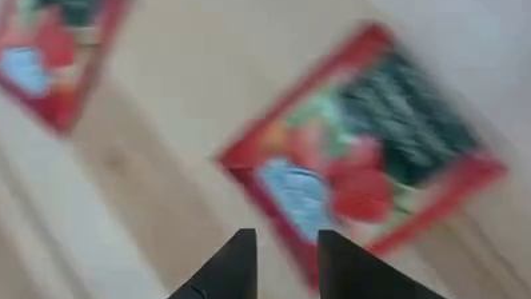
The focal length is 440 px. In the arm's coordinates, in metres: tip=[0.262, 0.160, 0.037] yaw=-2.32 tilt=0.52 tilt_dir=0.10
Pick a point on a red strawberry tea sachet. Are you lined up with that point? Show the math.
Red strawberry tea sachet: pixel (360, 159)
Spot straight below the gripper: (332, 218)
Offset right in the picture: about 0.010 m
Offset up in the picture: about 0.022 m
Picture right, in the arm's axes = (cos(yaw), sin(yaw)) = (cos(-2.32), sin(-2.32)) = (-0.681, -0.732)
Picture up, in the arm's axes = (-sin(yaw), cos(yaw)) = (0.732, -0.681)
Move = offset right * picture right + offset up * picture up = 0.010 * (-0.681, -0.732) + 0.022 * (0.732, -0.681) = (0.009, -0.022) m
New position = tip + move = (0.262, 0.160) + (0.009, -0.022) = (0.271, 0.138) m
Distance to move = sqrt(0.009^2 + (-0.022)^2) = 0.024 m
Lined up (within 0.02 m)? 0.024 >= 0.02, so no
